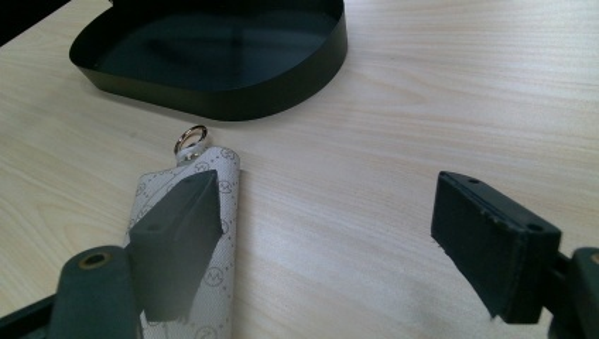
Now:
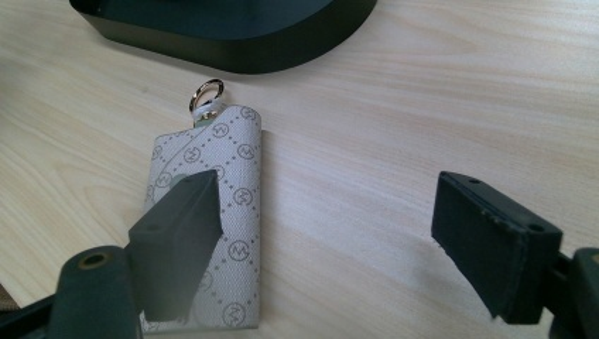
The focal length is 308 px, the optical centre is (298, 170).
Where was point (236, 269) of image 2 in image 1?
[210, 293]
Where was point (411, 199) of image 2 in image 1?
[374, 228]
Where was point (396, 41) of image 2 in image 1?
[359, 94]
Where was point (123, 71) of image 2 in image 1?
[113, 118]
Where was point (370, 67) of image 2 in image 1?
[338, 115]
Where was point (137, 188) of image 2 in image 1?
[118, 225]
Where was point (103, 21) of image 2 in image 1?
[100, 75]
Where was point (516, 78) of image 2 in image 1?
[459, 124]
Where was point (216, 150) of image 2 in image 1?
hidden
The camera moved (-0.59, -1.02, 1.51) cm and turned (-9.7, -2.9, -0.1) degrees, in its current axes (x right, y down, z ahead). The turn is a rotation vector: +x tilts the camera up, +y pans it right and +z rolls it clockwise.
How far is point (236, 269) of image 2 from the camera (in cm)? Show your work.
Same point in image 1: (210, 293)
Lens distortion: small
With the camera's turn undone = (210, 293) rotated by (9.7, 2.9, 0.1) degrees = (230, 235)
Parallax in y = 235 - 269 = -34 px
Pixels from centre = 235 - 170 = 65 px
Depth = (focal length * move down - pixels from centre * move ahead) / parallax = (308 * (-1.02) - 65 * 1.51) / (-34) = (-314.16 - 98.15) / (-34) = -412.31 / (-34) = 12.1 cm
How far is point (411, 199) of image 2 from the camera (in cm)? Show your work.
Same point in image 1: (374, 228)
Lens distortion: small
With the camera's turn undone = (374, 228) rotated by (9.7, 2.9, 0.1) degrees = (389, 176)
Parallax in y = 176 - 199 = -23 px
Pixels from centre = 176 - 170 = 6 px
Depth = (focal length * move down - pixels from centre * move ahead) / parallax = (308 * (-1.02) - 6 * 1.51) / (-23) = (-314.16 - 9.06) / (-23) = -323.22 / (-23) = 14.1 cm
